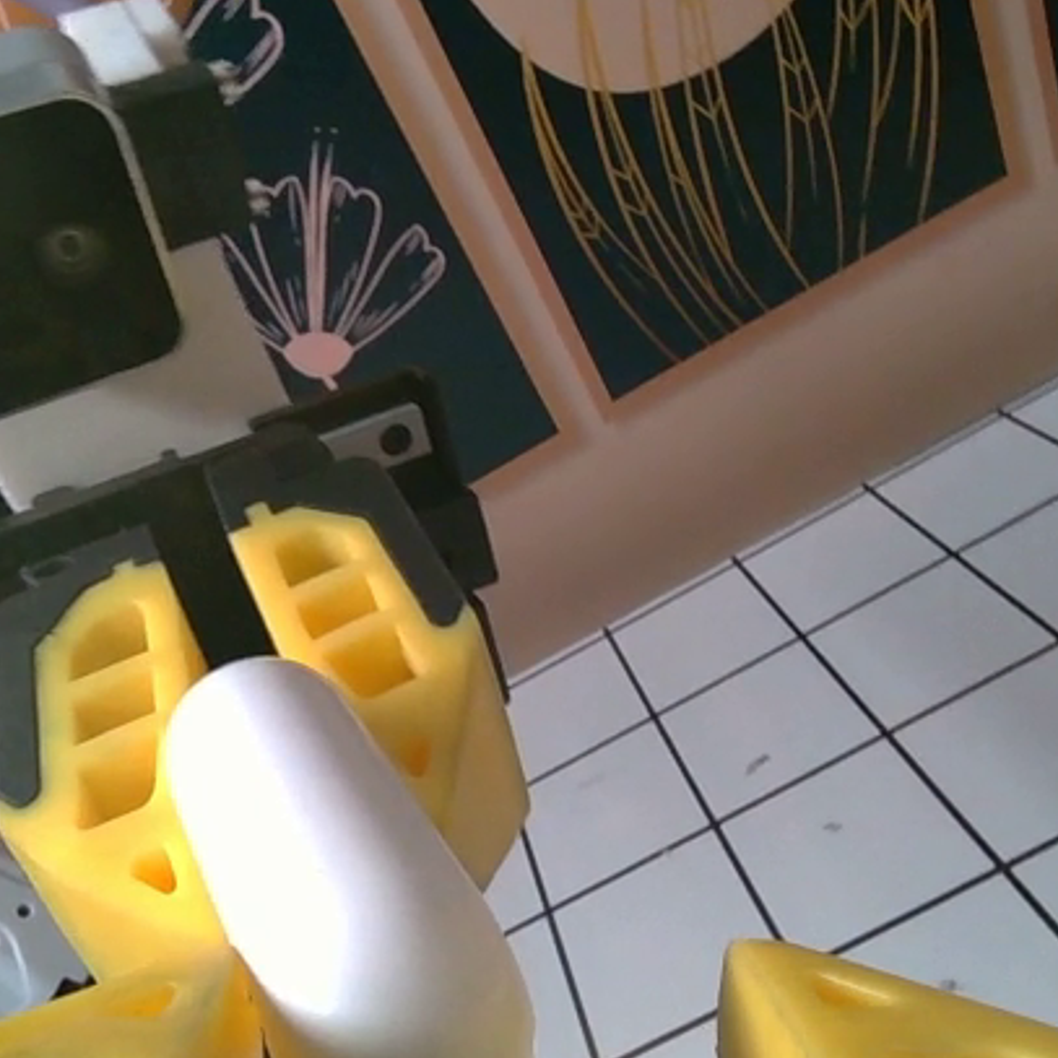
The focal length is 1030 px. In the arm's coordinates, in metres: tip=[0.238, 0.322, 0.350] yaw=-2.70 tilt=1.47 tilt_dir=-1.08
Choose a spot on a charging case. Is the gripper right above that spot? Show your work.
Charging case: pixel (334, 898)
Going straight down, the gripper lands at: (495, 1000)
Offset right in the image ≈ -0.006 m
Offset up in the image ≈ 0.001 m
Image right, in the arm's axes = (cos(yaw), sin(yaw)) = (cos(-2.70), sin(-2.70)) = (-0.904, -0.427)
Image up, in the arm's axes = (-sin(yaw), cos(yaw)) = (0.427, -0.904)
Move = offset right * image right + offset up * image up = -0.006 * (-0.904, -0.427) + 0.001 * (0.427, -0.904) = (0.006, 0.002) m
Goal = tip + move = (0.238, 0.322) + (0.006, 0.002) = (0.244, 0.324) m
Length of the move = sqrt(0.006^2 + 0.002^2) = 0.006 m
Lined up (within 0.02 m)? 0.006 < 0.02, so yes
